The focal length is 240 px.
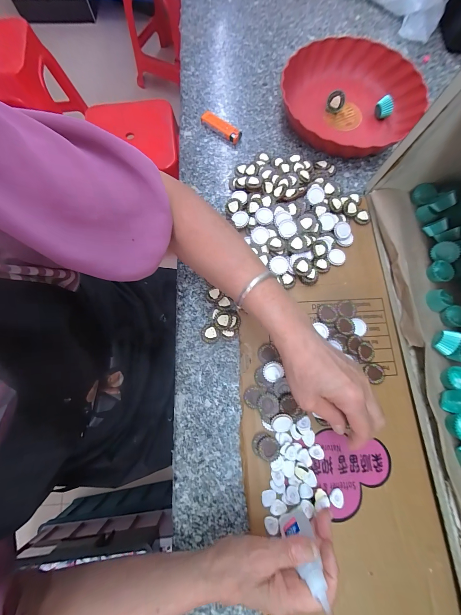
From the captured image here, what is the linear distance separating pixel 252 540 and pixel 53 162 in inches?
14.68

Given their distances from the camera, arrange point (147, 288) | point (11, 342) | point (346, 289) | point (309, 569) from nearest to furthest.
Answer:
point (11, 342) < point (309, 569) < point (346, 289) < point (147, 288)

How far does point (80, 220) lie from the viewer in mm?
187

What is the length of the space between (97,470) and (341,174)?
64.5cm

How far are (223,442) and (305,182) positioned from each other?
41.2 cm

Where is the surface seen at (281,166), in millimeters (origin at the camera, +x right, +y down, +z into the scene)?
(88, -241, 415)

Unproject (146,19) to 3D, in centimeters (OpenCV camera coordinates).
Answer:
(-51.4, -176.0, 148.3)

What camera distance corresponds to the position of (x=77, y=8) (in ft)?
5.01

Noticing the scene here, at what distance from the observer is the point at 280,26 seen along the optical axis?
0.51m

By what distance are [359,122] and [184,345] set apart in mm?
501

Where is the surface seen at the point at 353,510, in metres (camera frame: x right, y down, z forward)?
(0.151, 0.249, 0.298)

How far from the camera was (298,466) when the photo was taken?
301mm

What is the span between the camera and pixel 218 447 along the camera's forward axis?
32.3 centimetres

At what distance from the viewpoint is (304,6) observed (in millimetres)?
514

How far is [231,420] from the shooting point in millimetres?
331

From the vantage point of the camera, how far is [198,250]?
250 mm

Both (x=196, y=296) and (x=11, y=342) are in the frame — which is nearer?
(x=11, y=342)

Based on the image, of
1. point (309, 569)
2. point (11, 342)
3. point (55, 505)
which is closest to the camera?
point (11, 342)

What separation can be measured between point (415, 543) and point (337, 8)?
3.162 ft

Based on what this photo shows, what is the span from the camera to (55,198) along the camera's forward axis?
170mm

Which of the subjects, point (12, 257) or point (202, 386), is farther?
point (202, 386)

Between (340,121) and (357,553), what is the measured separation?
66.6 centimetres

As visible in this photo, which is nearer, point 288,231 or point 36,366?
point 36,366
